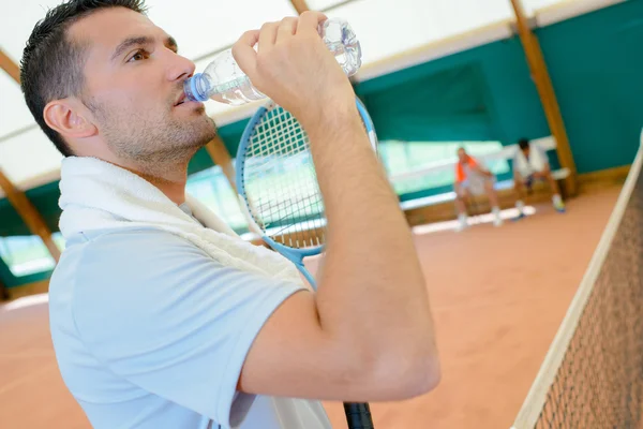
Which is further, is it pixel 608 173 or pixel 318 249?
pixel 608 173

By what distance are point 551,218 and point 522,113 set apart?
185 cm

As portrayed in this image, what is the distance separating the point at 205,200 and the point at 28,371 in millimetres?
5152

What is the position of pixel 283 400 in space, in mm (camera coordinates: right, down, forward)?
(-67, 327, 1016)

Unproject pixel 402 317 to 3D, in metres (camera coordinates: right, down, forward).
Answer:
(0.09, 0.12, 0.67)

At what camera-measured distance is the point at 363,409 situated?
1130 mm

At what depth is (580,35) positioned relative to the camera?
7.67 meters

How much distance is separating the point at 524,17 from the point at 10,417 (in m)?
7.14

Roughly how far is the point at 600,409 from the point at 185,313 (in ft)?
6.93

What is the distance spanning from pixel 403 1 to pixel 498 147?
100 inches

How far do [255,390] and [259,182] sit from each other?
888 millimetres

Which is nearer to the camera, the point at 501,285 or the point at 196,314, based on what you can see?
the point at 196,314

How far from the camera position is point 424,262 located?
21.6 feet

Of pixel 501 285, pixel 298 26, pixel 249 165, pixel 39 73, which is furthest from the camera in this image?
pixel 501 285

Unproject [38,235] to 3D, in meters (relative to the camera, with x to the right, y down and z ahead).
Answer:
(-5.81, 0.43, 11.83)

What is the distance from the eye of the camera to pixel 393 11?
311 inches

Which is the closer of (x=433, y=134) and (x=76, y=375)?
(x=76, y=375)

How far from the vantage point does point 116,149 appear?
108 centimetres

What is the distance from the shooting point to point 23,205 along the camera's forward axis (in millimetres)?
11453

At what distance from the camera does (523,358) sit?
11.0 ft

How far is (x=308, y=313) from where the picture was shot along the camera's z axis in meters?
0.71

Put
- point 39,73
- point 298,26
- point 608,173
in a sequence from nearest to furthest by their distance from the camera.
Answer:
point 298,26 < point 39,73 < point 608,173

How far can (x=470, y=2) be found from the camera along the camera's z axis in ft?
25.2
